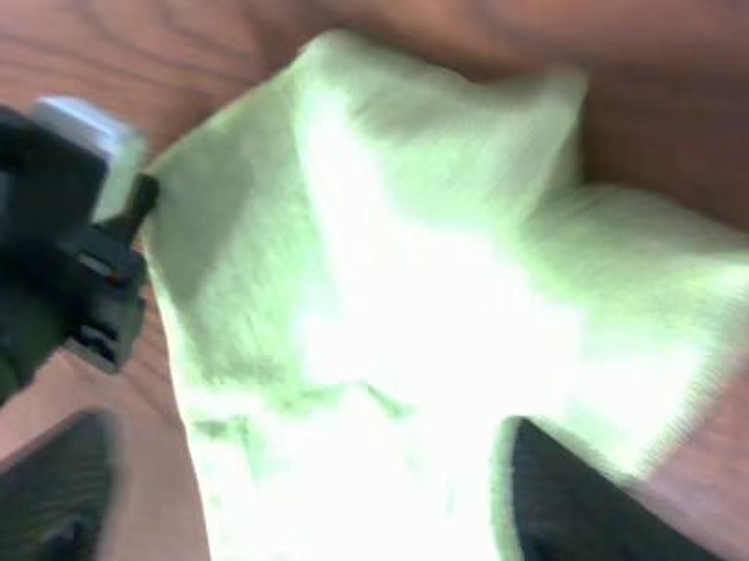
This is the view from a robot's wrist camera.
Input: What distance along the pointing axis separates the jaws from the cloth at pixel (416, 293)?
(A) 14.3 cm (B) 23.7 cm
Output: (A) 14.3 cm
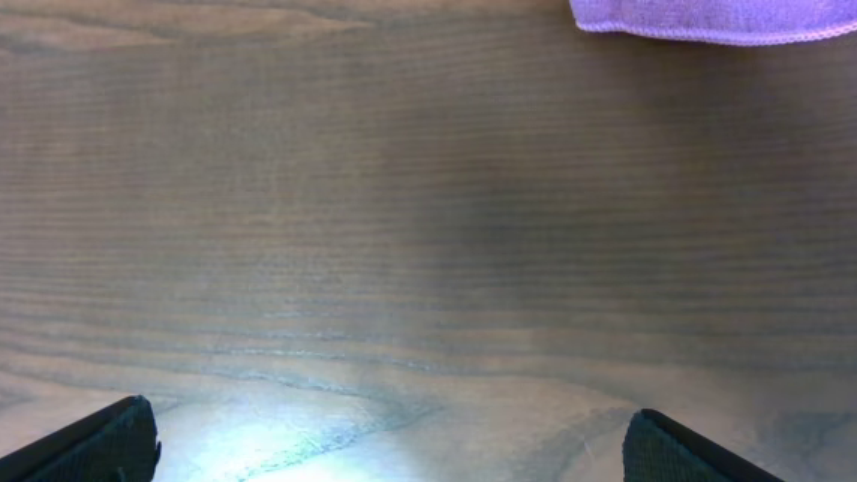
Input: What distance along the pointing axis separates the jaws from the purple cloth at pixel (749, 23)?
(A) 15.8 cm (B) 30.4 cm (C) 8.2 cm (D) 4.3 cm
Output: (A) 15.8 cm
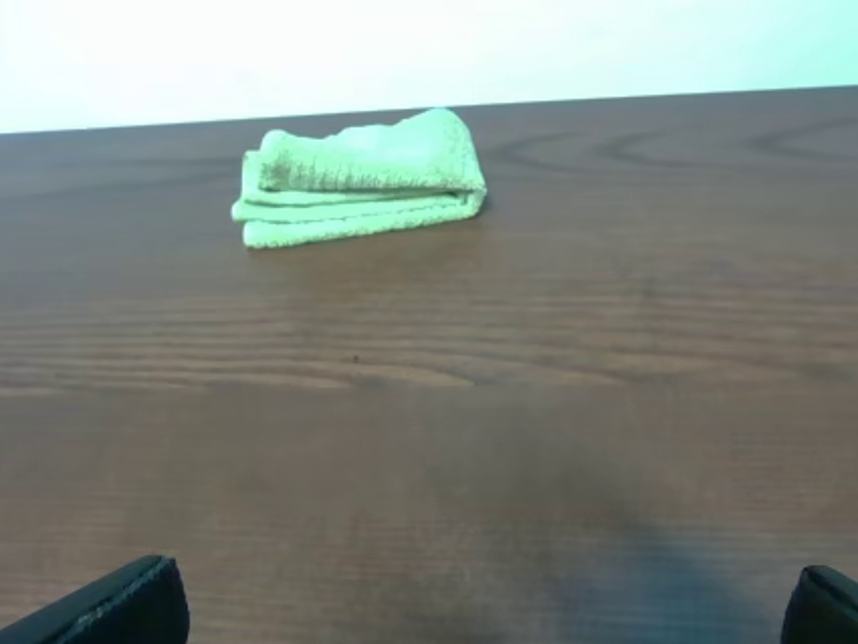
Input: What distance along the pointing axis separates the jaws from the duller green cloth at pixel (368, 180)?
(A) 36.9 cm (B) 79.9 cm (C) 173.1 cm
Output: (A) 36.9 cm
